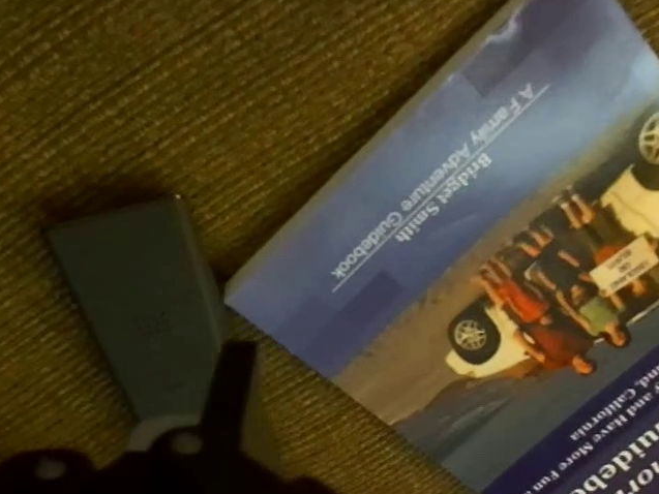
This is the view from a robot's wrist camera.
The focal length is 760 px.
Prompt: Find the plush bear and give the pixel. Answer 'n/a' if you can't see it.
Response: n/a

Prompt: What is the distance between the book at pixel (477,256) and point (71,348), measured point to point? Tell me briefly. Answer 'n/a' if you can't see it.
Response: Just about 0.145 m.

